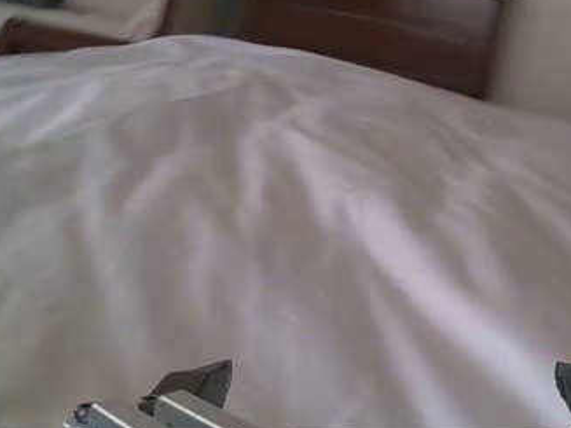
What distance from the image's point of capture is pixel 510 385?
1.236 ft

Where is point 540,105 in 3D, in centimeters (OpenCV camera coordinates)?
(121.4, -51.7, 314.5)

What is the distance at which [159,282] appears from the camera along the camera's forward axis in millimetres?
450

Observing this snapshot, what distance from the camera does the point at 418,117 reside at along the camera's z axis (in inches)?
39.85

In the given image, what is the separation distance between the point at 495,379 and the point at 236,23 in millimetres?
3179

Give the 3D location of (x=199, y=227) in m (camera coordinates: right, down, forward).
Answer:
(-0.063, 0.011, 0.527)

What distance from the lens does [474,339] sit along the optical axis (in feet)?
1.36

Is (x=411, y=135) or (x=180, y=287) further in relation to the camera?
(x=411, y=135)

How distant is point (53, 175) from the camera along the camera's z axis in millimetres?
600

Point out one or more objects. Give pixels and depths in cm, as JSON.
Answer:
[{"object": "duvet", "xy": [334, 214], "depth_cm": 59.4}]

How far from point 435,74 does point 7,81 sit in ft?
7.26

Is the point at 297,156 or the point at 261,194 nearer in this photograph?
the point at 261,194

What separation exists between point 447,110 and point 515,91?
2.23 metres

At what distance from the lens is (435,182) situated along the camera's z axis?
69.8 cm

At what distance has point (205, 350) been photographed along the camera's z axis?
1.275ft

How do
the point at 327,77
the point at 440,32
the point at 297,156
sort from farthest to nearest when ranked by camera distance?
1. the point at 440,32
2. the point at 327,77
3. the point at 297,156

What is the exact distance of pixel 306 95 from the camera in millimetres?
1070

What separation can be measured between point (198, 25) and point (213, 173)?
2624 millimetres
